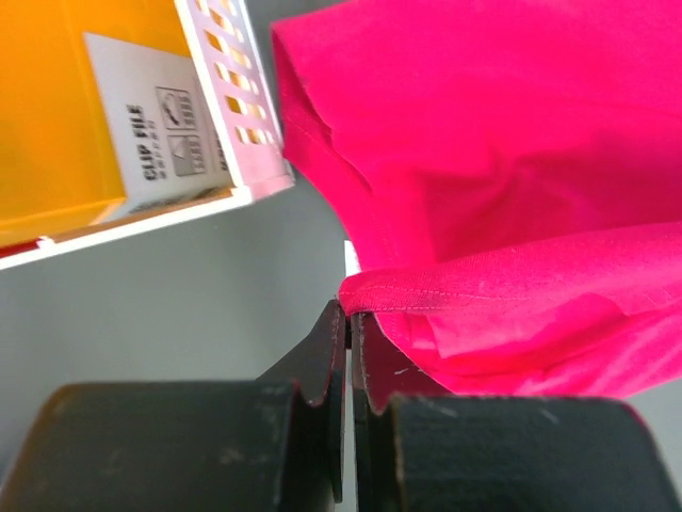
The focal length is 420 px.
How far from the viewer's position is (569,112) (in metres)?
0.209

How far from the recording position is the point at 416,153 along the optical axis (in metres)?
0.214

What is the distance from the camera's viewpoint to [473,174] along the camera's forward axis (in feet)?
0.723

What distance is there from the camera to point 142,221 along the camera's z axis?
0.153 meters

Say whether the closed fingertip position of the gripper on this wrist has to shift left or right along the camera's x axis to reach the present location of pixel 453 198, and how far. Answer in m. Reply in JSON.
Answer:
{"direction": "right", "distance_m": 0.057}

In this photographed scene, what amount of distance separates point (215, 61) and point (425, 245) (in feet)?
0.447

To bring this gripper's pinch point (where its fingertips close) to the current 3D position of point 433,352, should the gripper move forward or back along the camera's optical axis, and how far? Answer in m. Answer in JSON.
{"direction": "forward", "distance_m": 0.077}

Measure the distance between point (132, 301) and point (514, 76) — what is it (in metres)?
0.251

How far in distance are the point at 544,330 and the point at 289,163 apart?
16.3 cm

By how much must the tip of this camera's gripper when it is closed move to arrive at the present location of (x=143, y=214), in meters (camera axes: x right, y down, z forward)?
(-0.078, -0.035, 0.007)

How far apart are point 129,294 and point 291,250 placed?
4.20 inches

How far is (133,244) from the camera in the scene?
24.7cm

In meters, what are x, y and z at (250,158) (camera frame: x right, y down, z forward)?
(-0.038, -0.039, 0.163)

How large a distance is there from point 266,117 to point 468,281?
12.6 cm

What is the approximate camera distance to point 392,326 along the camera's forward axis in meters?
0.218

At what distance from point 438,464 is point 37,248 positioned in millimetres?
183

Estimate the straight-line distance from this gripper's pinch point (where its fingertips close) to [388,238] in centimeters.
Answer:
8.9

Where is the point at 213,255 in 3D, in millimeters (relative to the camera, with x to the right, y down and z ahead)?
(-79, -1, 246)

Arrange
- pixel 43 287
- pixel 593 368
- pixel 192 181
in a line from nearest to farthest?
pixel 192 181 → pixel 593 368 → pixel 43 287

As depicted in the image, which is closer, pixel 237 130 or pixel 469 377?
pixel 237 130

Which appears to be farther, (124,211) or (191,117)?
(191,117)

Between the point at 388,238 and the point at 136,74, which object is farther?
the point at 388,238

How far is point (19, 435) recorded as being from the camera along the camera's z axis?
0.288 metres

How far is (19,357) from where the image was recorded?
0.272m

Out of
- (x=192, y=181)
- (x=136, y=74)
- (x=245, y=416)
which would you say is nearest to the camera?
(x=245, y=416)

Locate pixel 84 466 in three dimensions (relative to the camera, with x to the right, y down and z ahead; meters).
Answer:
(-0.019, 0.016, 0.031)

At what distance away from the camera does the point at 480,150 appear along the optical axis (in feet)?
0.713
